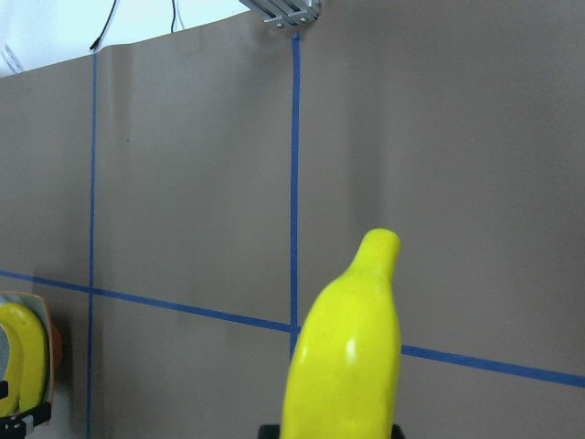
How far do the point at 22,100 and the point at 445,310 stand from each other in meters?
0.92

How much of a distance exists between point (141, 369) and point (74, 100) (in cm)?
48.5

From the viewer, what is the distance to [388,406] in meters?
0.11

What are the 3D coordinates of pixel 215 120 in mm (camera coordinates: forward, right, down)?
(593, -109, -137)

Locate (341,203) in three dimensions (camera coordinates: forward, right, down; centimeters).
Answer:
(48.9, 5.6, -1.7)

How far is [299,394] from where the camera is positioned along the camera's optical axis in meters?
0.11

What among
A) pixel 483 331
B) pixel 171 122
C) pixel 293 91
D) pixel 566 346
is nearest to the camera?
pixel 566 346

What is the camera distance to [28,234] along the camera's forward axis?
2.743 ft

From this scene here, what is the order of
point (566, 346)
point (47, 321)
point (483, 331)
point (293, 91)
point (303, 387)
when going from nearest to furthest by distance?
point (303, 387) → point (566, 346) → point (483, 331) → point (293, 91) → point (47, 321)

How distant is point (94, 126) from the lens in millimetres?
719

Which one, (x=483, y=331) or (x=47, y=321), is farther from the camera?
(x=47, y=321)

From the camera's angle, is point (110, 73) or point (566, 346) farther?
point (110, 73)

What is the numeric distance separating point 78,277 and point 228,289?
1.059 feet

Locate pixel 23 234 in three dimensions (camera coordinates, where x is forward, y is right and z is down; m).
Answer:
(0.848, -0.543, 0.033)

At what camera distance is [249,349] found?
1.859 feet

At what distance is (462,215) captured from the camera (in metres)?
0.40

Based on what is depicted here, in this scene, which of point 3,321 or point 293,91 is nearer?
point 293,91

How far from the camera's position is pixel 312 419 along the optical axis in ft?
0.34

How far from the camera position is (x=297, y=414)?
4.23 inches

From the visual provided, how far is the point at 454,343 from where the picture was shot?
39.1 cm

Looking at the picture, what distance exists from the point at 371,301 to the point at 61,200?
78.6cm

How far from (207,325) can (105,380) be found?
0.25 metres

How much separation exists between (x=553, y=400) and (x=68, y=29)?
116.6 cm
